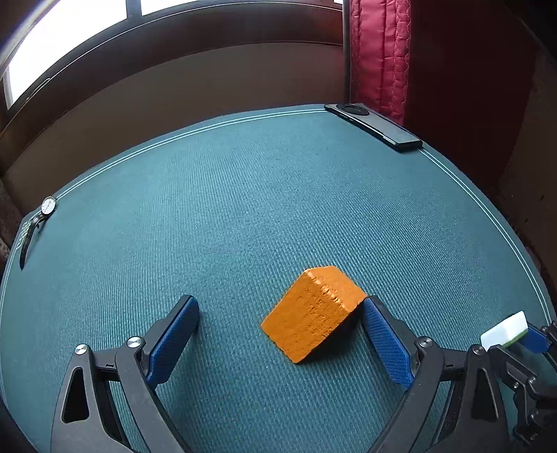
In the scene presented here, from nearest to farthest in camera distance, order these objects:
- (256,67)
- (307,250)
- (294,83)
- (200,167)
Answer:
(307,250), (200,167), (256,67), (294,83)

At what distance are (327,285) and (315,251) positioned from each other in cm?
4.9

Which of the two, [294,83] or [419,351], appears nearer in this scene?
[419,351]

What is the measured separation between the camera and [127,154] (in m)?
0.253

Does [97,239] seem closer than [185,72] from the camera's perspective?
Yes

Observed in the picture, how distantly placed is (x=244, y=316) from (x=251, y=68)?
1.637 feet

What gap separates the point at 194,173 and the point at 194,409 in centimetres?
20.3

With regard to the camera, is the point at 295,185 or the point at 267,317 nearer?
the point at 267,317

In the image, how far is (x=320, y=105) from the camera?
1.118 ft

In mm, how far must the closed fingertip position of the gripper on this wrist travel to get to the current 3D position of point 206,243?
61

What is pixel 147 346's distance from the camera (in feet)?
0.212

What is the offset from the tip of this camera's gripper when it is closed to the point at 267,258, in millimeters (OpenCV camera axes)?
(-7, -20, 9)

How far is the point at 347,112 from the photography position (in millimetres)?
296

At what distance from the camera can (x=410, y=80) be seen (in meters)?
0.243

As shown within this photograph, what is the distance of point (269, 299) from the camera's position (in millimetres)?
122

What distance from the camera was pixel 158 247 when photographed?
0.145 metres

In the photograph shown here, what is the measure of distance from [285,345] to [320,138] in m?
0.235

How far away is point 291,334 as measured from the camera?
9.9cm

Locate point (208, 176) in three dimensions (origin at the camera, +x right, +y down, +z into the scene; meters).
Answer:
(-0.069, -0.059, 0.197)

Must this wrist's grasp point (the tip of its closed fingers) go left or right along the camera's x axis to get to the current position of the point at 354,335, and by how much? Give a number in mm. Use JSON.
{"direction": "right", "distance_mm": 43}

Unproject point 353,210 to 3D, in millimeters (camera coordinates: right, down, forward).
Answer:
(61, -20, 167)

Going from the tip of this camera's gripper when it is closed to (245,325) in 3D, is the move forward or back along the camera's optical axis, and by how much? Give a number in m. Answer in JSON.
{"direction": "back", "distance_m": 0.018}

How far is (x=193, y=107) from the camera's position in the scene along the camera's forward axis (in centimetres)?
39.6

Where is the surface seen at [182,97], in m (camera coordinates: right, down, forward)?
(-0.213, -0.307, 0.367)

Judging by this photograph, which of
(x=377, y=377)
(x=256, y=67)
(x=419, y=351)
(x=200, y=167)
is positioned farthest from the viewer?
(x=256, y=67)

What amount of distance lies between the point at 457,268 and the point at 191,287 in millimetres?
203

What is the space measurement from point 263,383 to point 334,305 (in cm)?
5.6
